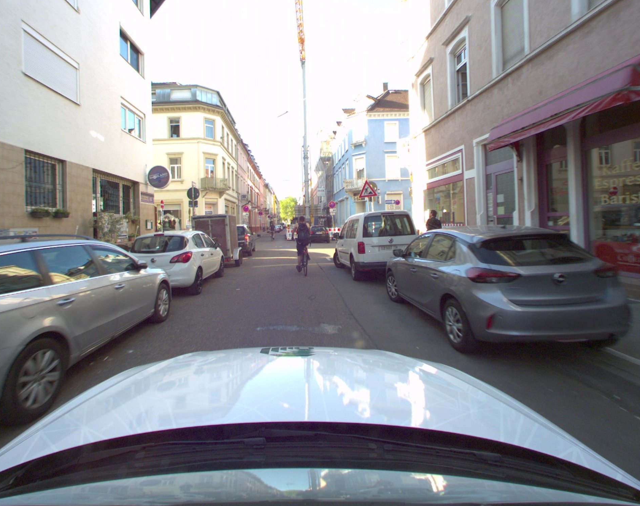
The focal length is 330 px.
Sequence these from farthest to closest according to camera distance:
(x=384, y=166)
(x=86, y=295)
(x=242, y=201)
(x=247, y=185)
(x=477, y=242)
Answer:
(x=247, y=185)
(x=242, y=201)
(x=384, y=166)
(x=477, y=242)
(x=86, y=295)

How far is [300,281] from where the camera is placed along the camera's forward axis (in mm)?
8760

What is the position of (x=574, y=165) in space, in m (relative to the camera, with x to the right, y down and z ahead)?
(5.11, -1.79, 7.18)

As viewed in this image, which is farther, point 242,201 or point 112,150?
point 242,201

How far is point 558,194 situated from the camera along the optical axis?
28.1ft

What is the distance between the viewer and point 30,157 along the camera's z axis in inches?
281

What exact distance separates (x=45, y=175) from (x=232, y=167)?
2747cm

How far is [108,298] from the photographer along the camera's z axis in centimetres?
372

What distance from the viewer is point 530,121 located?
6919 millimetres

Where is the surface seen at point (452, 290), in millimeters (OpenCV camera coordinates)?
(1531, 420, 4138)

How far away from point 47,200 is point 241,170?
3553 cm

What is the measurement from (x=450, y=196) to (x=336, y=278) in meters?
8.42

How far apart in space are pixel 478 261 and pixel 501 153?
23.3 feet

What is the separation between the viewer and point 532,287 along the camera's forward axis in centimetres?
374

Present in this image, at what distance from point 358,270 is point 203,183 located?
22.3 m

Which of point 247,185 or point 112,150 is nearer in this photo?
point 112,150

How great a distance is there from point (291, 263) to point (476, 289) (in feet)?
29.5

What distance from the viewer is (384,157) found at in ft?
94.2

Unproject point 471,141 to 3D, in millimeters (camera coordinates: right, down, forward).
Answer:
(4639, -3483, 10559)

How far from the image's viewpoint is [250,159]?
49.1m

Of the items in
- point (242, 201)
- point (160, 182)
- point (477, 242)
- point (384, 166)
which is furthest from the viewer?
point (242, 201)

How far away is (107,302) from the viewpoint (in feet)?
11.6

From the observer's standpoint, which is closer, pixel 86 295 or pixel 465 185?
pixel 86 295
